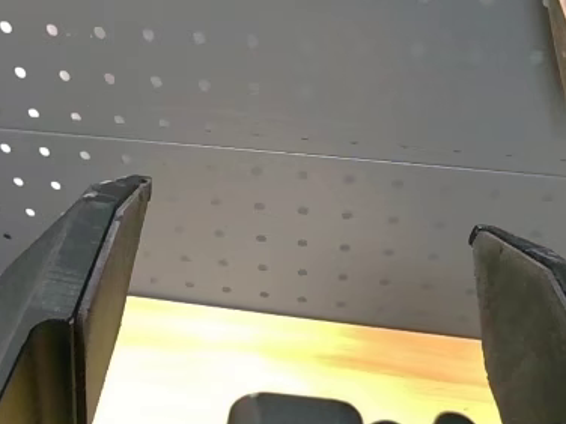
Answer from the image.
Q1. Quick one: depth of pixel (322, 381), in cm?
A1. about 34.1 cm

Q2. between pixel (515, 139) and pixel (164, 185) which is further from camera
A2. pixel (164, 185)

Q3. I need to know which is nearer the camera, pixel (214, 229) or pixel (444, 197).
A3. pixel (444, 197)

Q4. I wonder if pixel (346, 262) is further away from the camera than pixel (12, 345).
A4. yes

